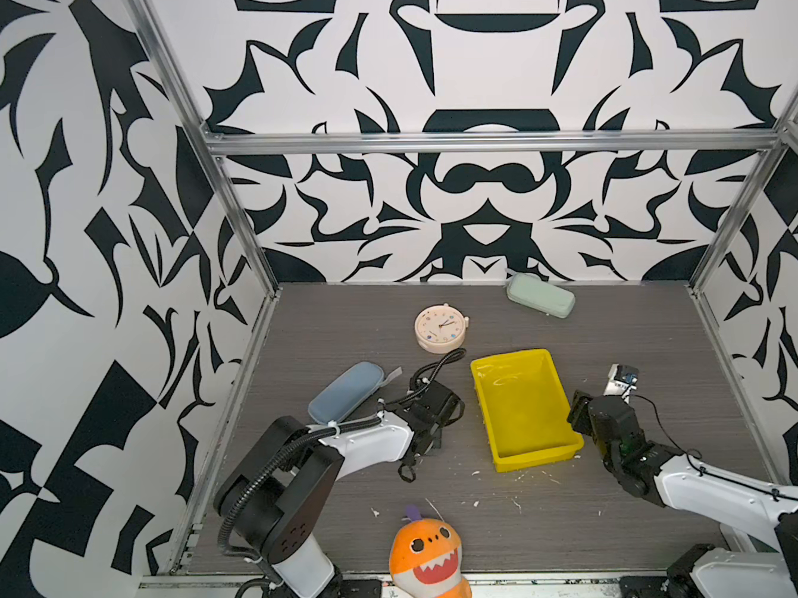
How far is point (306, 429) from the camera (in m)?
0.52
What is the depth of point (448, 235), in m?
1.16
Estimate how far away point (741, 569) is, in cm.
57.1
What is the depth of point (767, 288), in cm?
100.6
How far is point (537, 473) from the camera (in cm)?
90.1
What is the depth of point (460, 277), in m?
1.27
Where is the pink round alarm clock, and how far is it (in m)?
(440, 329), 1.107 m
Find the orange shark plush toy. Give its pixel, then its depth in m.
(425, 556), 0.719 m
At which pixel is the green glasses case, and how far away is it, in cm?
(556, 301), 116.8 cm
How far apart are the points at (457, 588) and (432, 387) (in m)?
0.32
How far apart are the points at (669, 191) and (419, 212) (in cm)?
60.3
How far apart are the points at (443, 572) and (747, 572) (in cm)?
42.4
